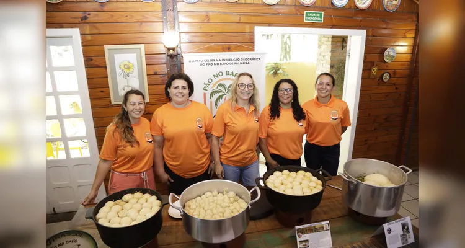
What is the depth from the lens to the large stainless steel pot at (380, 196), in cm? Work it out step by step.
Opposite edges: (339, 172), (410, 172)
True size parallel to the image plane ≈ 36.2 cm
Size in pixels = 410 - 339 = 71 px
Focal length ≈ 250 px
Depth = focal length * true size / size in pixels = 250 * 36.2 / 71 = 127.5 cm
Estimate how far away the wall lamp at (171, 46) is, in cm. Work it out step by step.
Opposite edges: (171, 31), (171, 58)
True size parallel to the image plane ≈ 32.1 cm
Size in pixels = 58 - 31 = 27 px
Depth = focal length * true size / size in pixels = 250 * 32.1 / 27 = 297.2 cm
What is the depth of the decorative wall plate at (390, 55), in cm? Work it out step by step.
Opposite edges: (389, 47), (389, 62)
True size parallel to the image plane ≈ 24.5 cm
Size in pixels = 62 - 47 = 15 px
Depth = focal length * true size / size in pixels = 250 * 24.5 / 15 = 408.3 cm
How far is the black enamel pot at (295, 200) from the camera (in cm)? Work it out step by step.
Opposite edges: (255, 180), (325, 187)
True size parallel to the image plane ≈ 35.8 cm
Size in pixels = sqrt((325 - 255)^2 + (187 - 180)^2) = 70 px
Depth = focal length * true size / size in pixels = 250 * 35.8 / 70 = 127.9 cm
